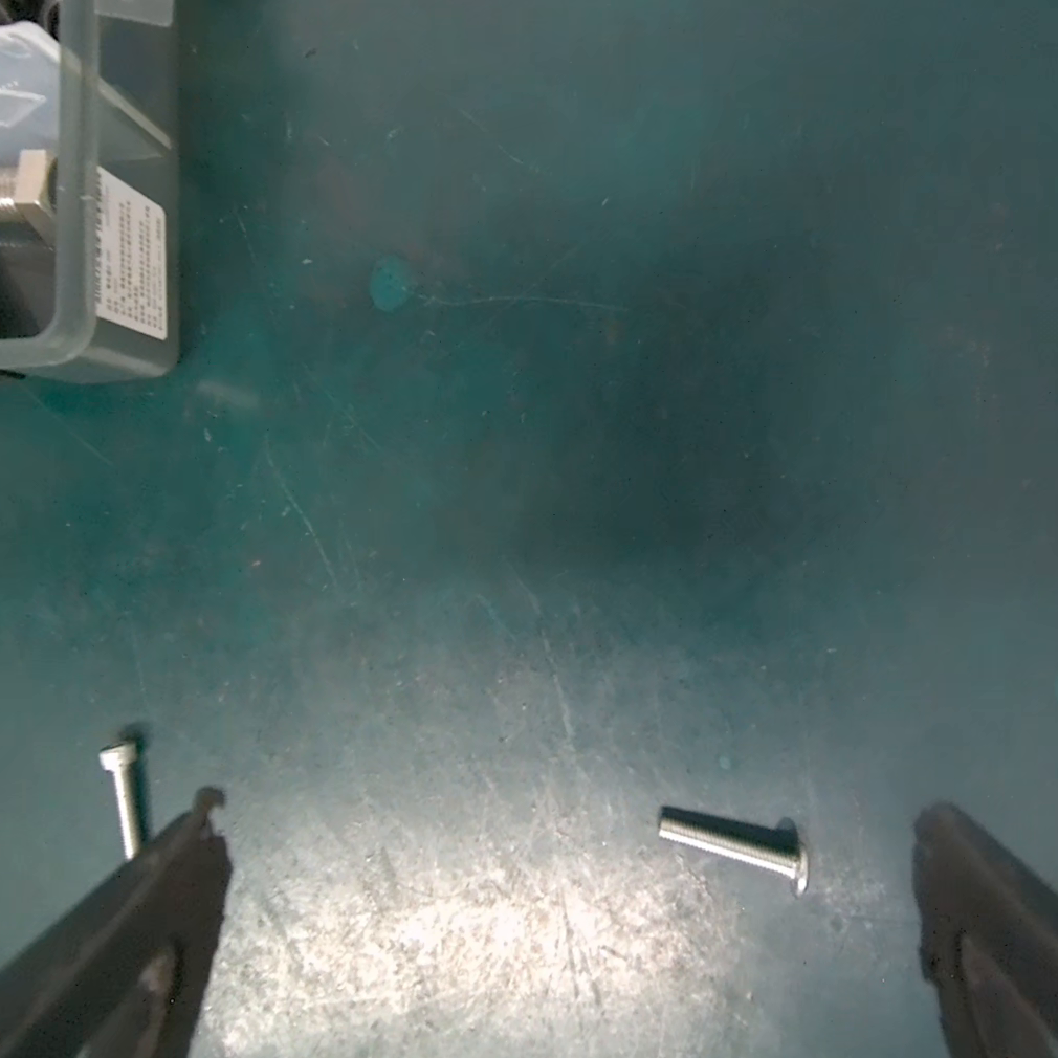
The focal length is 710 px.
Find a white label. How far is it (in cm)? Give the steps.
Location: (133, 218)
Edge pixels: (132, 188), (132, 329)
Size in pixels = 329 - 188 = 141 px
Real size ≈ 3.5 cm
Distance from the camera = focal length * real size / size in pixels = 710 * 3.5 / 141 = 17.6 cm
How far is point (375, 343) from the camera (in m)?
0.206
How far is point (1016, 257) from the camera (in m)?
0.196
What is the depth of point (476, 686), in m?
0.195
